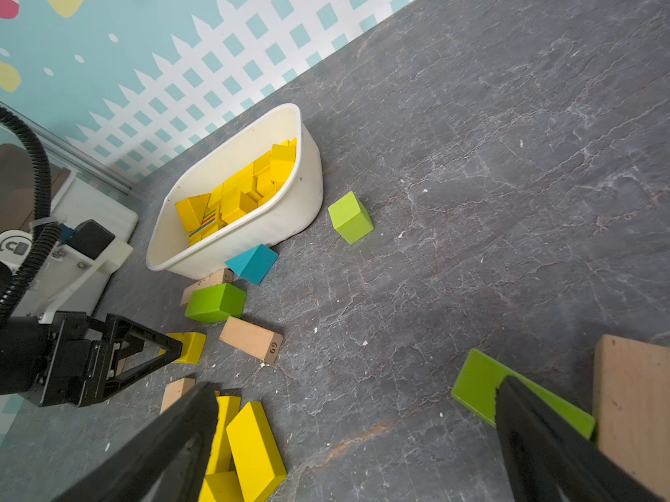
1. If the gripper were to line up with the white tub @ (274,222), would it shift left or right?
Left
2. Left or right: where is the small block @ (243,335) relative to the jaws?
Left
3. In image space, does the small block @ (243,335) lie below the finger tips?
No
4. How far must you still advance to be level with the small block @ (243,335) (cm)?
15 centimeters
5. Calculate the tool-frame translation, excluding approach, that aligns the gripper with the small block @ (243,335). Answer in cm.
Left 11 centimeters, down 12 centimeters
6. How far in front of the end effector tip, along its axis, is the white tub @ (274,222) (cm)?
21 centimeters
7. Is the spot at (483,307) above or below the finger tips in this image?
Above
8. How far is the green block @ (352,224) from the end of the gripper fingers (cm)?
18 centimeters
